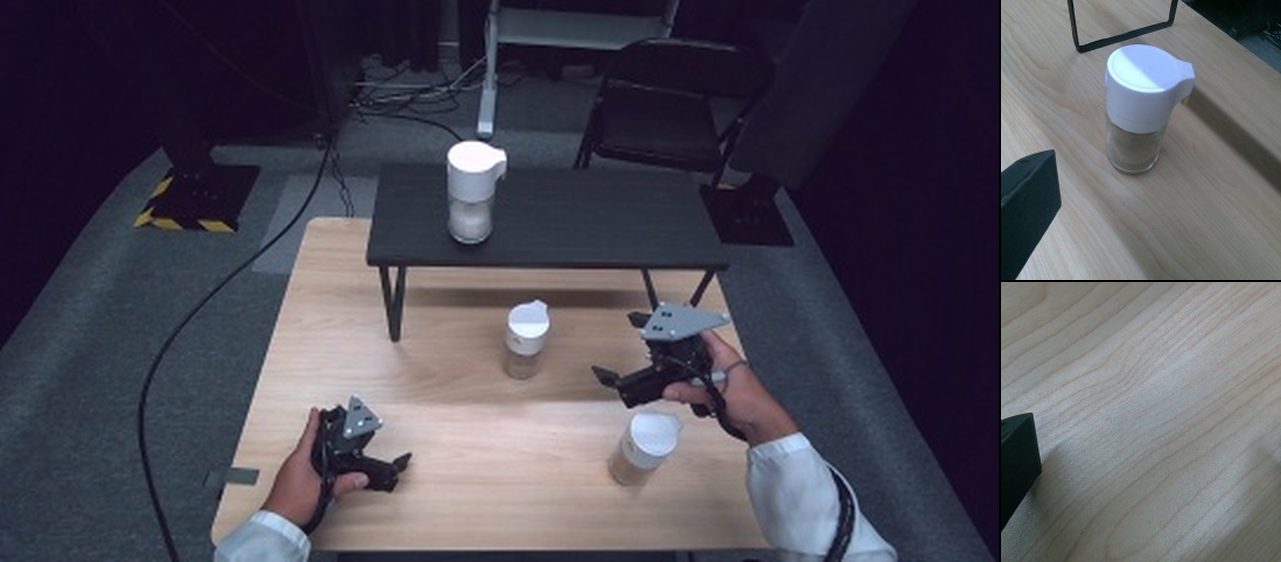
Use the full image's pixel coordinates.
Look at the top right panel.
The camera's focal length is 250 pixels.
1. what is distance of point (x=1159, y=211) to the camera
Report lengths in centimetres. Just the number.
28.0
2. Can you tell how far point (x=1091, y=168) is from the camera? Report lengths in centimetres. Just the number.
29.8
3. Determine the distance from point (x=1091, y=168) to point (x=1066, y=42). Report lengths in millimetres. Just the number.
248
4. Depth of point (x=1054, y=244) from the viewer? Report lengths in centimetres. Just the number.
24.3
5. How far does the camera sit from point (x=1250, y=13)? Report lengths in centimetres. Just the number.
178.3
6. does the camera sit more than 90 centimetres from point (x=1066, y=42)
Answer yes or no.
no
